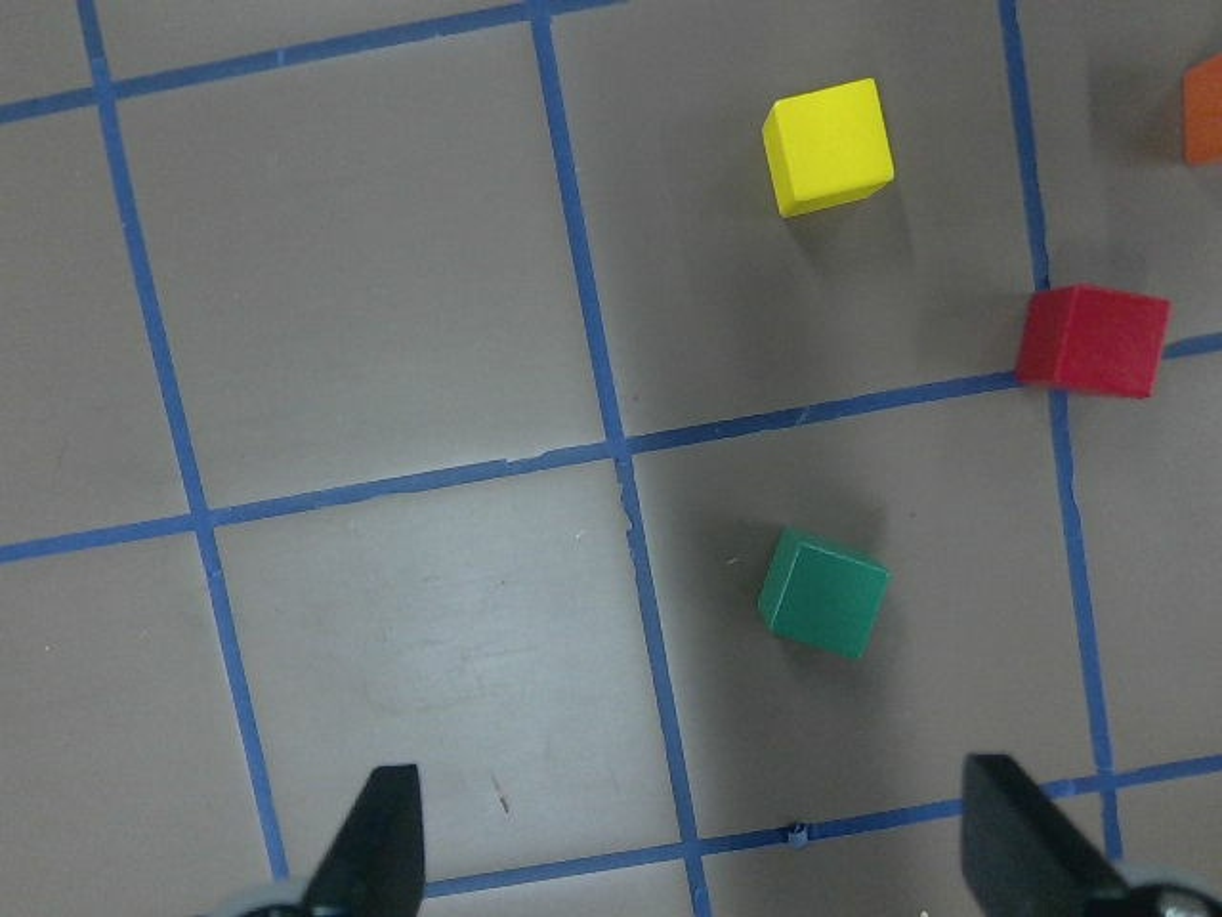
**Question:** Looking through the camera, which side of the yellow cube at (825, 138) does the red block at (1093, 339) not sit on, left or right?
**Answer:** Left

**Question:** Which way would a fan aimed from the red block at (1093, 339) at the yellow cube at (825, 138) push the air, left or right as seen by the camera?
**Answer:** Left

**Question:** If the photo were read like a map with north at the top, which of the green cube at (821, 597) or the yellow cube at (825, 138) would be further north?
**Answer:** The yellow cube

